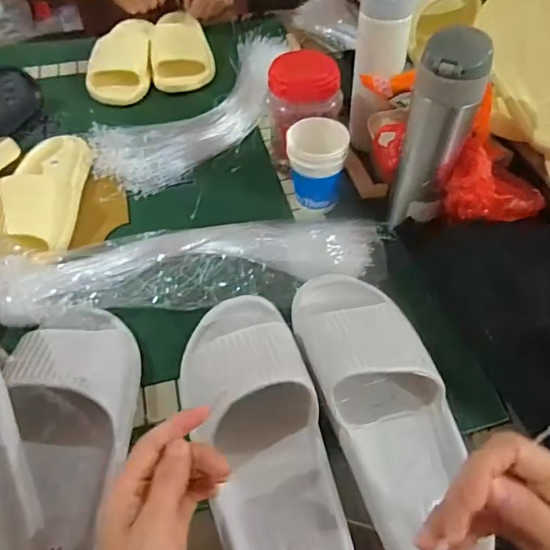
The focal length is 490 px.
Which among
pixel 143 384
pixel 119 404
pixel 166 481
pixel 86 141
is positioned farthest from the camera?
pixel 86 141

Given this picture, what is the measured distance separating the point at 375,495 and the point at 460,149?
0.35m

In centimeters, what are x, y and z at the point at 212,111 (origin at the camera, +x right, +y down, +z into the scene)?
(-9.9, -26.4, 79.8)

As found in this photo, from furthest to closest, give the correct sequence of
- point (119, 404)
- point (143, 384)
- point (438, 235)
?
point (438, 235) > point (143, 384) > point (119, 404)

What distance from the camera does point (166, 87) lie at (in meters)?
0.83

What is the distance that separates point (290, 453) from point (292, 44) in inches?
29.98

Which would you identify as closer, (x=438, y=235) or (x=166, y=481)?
(x=166, y=481)

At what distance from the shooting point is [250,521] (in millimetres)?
374

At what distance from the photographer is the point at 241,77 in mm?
853

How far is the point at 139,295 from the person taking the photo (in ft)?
1.73

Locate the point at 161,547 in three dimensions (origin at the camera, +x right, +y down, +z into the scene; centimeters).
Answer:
(-6.2, 15.1, 27.0)

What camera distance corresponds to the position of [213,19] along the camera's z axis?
3.111 ft

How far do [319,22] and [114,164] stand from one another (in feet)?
1.81

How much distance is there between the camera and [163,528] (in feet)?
0.91

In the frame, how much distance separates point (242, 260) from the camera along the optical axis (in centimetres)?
54.9

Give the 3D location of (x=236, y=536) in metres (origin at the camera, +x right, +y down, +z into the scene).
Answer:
(-0.029, 0.199, 0.367)

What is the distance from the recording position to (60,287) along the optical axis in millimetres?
506

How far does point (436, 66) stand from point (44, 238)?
1.510 ft

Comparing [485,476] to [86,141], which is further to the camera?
[86,141]

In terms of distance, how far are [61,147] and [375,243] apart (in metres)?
0.48

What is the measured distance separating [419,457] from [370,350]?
0.320ft

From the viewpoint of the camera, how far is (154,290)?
532 mm
